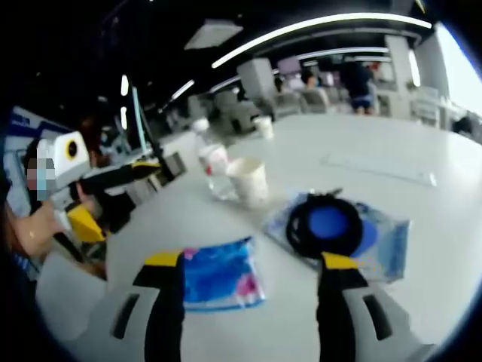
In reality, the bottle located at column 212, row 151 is 6 cm wide.
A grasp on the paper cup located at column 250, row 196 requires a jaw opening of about 5 cm.
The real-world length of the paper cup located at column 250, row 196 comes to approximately 9 cm.
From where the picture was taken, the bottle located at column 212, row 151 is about 30 cm away.
